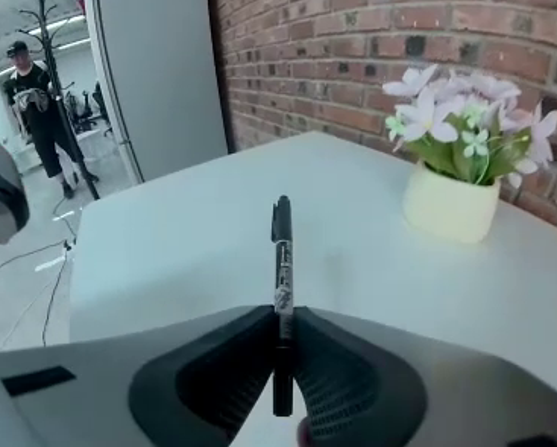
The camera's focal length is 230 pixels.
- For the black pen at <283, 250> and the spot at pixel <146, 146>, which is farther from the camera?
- the spot at pixel <146, 146>
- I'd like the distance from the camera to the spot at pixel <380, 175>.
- around 40.3 centimetres
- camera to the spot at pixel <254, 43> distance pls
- around 74.8 centimetres
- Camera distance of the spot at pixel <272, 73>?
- around 74.6 centimetres
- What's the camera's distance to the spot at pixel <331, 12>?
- around 43.1 centimetres
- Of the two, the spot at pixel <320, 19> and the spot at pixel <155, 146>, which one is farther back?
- the spot at pixel <155, 146>
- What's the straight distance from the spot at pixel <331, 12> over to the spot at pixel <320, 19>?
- around 4.3 centimetres
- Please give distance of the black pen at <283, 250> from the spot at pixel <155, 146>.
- around 115.4 centimetres
